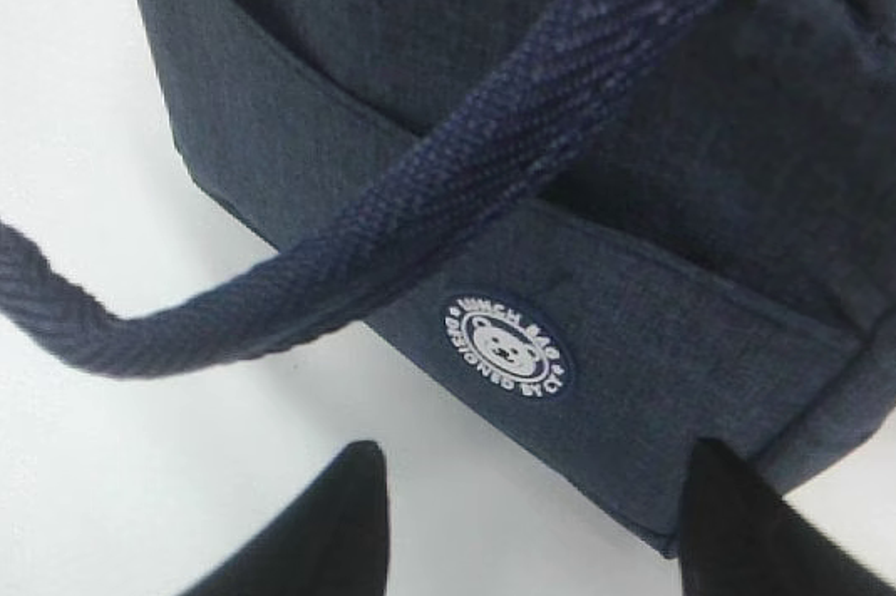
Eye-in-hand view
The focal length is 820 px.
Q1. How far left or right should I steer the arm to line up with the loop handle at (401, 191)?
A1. 1.7 cm left

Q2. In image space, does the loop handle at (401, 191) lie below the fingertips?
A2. no

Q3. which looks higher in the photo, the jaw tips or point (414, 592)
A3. the jaw tips

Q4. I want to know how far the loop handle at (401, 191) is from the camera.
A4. around 10.5 cm

